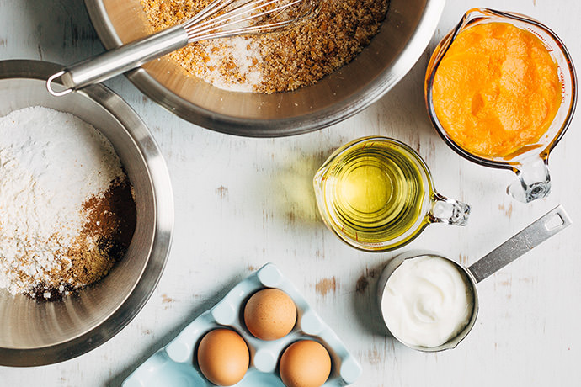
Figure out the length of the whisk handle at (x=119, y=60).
It's about 4.3 inches long.
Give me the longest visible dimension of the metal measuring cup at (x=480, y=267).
It measures roughly 7.4 inches.
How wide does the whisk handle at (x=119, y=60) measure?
That'd be about 0.7 inches.
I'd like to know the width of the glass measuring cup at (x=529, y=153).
I'd put it at 4.9 inches.
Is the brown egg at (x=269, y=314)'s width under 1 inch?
nope
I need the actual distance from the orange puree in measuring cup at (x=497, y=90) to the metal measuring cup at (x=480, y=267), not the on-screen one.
I'd say 6.1 inches.
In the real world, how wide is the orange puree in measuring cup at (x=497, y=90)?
I'd put it at 4.2 inches.
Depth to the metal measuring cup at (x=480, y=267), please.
Somewhere near 28.1 inches.
